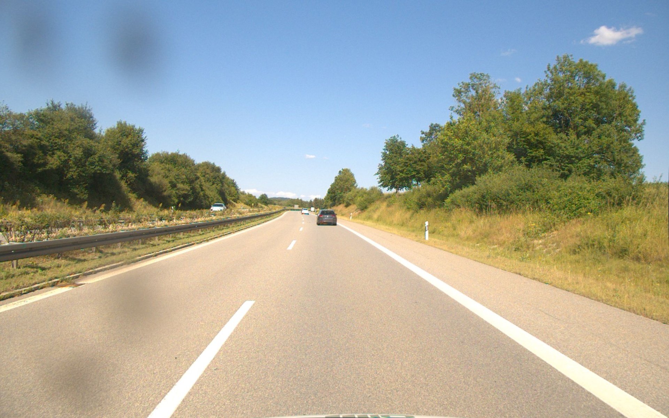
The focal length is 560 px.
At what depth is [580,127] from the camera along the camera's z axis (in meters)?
60.4

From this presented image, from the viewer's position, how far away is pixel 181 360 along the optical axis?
5.58 metres

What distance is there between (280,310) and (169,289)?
3.06 metres

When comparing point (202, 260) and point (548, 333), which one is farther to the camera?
point (202, 260)

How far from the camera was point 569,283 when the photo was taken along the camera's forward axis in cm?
1145

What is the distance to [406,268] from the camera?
14427 millimetres

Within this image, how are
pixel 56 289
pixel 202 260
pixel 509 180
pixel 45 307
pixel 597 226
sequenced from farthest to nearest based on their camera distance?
1. pixel 509 180
2. pixel 597 226
3. pixel 202 260
4. pixel 56 289
5. pixel 45 307

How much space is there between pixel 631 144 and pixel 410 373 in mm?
66230

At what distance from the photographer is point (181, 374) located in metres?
5.17

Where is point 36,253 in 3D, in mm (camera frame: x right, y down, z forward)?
(-6106, 914, 11305)

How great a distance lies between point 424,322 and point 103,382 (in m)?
4.20

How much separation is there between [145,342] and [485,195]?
31.5 metres

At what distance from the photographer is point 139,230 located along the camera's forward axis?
58.7 ft

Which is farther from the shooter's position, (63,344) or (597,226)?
(597,226)

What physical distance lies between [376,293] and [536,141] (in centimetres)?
5396

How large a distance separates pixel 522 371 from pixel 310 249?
51.7ft

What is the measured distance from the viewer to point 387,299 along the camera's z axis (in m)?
9.41

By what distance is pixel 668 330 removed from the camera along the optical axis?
23.4 feet

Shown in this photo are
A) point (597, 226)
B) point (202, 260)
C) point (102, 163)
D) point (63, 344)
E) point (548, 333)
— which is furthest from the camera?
point (102, 163)

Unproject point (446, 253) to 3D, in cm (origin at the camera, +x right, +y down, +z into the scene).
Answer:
(362, 155, 1909)

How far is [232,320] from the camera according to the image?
7.95m

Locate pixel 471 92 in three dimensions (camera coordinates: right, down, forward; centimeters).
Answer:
(1749, -1441, 7487)

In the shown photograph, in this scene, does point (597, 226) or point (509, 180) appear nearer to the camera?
point (597, 226)
